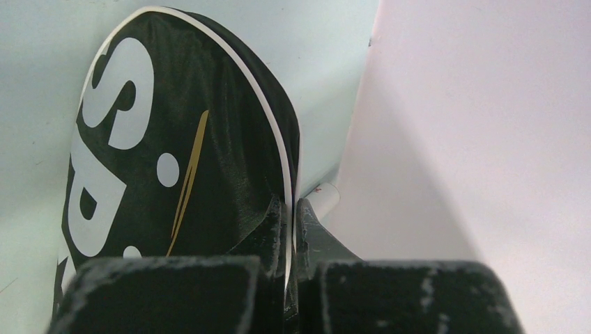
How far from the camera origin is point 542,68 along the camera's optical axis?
18.26 inches

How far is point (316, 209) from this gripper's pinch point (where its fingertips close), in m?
0.565

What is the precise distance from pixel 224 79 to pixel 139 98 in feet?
0.253

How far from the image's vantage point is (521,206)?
58.9 cm

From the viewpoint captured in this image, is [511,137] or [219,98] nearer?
[219,98]

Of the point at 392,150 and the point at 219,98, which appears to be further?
the point at 392,150

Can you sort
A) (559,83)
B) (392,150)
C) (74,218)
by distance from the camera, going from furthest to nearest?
(392,150)
(559,83)
(74,218)

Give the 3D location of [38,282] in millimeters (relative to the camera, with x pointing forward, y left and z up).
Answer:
(304, 266, -118)

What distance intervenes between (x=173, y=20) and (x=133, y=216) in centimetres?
13.5

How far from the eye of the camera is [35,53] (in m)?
0.212

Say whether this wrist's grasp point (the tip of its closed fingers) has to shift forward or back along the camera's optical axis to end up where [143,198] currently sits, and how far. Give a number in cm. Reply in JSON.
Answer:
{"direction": "forward", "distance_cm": 5.6}

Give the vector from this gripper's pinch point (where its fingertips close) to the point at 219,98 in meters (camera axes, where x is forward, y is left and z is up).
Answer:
(0.010, 0.039, 0.055)

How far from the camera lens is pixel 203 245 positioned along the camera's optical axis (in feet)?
0.574

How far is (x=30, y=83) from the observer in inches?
8.61

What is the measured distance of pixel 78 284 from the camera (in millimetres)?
33

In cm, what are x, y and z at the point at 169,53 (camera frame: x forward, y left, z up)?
(17.6, 7.6, 6.8)

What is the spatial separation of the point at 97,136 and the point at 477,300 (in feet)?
0.871

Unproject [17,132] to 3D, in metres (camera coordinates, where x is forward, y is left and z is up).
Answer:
(0.228, 0.215, 0.027)

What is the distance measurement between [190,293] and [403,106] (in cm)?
67.8

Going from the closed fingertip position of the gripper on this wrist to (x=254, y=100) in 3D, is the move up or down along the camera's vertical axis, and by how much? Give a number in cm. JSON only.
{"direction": "up", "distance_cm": 5.1}

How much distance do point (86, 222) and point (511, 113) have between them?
0.633m

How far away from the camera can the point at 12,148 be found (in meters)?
0.231

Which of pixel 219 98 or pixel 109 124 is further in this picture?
pixel 109 124

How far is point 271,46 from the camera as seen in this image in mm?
392

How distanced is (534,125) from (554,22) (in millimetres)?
162

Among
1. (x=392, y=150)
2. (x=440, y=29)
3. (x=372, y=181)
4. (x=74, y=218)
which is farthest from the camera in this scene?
(x=372, y=181)

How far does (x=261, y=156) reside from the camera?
0.489ft
